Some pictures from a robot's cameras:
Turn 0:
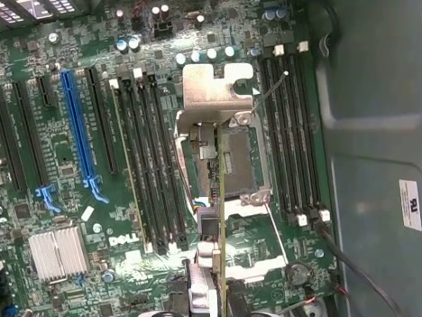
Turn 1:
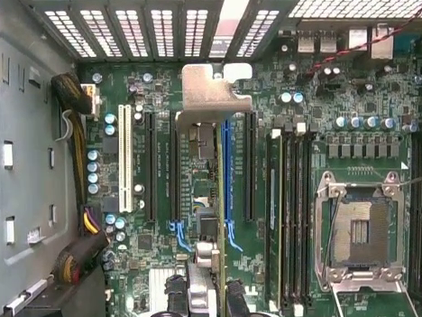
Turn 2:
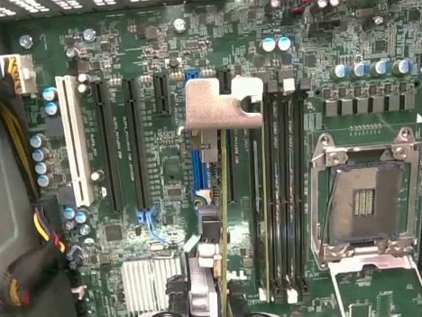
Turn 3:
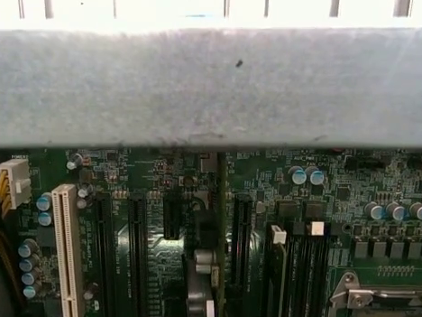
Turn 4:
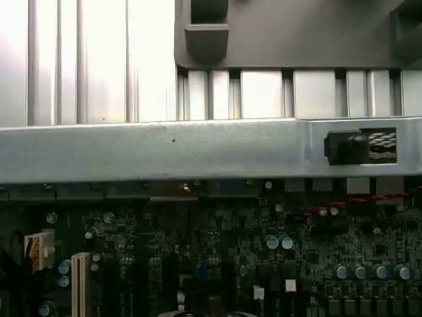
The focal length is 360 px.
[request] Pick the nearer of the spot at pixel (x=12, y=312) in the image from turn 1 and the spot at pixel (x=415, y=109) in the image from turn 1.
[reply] the spot at pixel (x=12, y=312) in the image from turn 1
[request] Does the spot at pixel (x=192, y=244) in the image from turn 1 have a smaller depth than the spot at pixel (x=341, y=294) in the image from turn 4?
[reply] no
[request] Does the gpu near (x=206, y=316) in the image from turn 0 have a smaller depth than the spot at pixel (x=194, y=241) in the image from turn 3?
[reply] yes
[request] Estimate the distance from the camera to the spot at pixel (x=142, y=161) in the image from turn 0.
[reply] 30.3 centimetres
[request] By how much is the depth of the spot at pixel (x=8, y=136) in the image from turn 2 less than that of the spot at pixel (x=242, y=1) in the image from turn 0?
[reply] 8.6 centimetres
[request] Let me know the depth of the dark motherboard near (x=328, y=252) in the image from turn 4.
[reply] 24.4 centimetres
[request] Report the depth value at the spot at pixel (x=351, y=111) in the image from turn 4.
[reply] 27.7 centimetres
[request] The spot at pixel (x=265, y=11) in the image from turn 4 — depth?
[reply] 27.9 centimetres
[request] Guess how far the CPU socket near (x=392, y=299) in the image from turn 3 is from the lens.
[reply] 21.8 centimetres
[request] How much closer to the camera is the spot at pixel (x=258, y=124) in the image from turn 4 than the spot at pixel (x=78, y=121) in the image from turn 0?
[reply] 18.6 centimetres
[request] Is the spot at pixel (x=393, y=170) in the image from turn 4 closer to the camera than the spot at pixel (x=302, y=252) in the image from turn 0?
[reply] yes
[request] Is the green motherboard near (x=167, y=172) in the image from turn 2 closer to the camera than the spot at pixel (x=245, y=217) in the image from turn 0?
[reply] yes
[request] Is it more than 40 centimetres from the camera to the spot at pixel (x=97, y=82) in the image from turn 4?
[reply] no
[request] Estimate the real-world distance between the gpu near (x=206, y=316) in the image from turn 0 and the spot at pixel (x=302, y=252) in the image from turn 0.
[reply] 23.0 centimetres
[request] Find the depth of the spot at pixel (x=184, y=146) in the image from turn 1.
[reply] 29.8 centimetres
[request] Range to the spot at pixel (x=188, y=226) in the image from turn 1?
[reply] 29.5 centimetres
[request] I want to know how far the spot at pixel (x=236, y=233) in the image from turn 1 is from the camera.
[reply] 29.8 centimetres
